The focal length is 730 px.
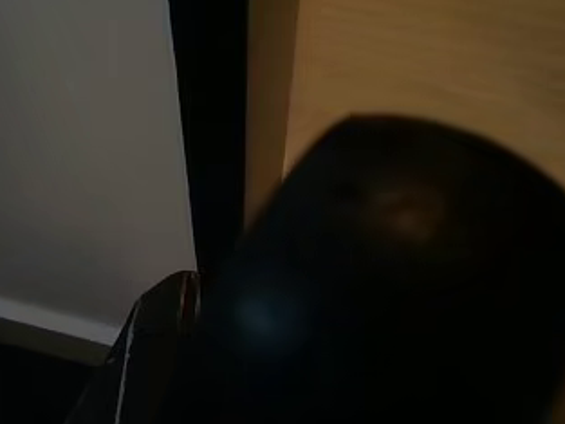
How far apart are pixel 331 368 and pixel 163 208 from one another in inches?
14.29

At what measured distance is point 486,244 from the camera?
6.6cm

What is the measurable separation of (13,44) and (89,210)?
0.154 m

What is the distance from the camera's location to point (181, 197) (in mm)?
412

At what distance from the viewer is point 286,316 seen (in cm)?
7.1

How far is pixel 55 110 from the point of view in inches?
13.96

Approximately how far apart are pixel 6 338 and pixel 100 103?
1.395 ft

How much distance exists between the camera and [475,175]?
0.070 meters

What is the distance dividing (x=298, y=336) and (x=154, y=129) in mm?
295

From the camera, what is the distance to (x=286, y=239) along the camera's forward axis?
7.3cm

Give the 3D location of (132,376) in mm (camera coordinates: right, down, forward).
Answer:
(-18, 20, 88)

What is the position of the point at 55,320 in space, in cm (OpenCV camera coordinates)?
(-20.2, 9.6, 63.7)

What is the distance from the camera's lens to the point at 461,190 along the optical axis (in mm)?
68

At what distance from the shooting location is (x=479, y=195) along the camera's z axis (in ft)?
0.223

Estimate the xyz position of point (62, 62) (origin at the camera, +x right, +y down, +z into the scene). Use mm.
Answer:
(-100, -68, 317)

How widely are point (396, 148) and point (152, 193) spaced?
1.149 feet

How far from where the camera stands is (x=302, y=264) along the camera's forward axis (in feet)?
0.230
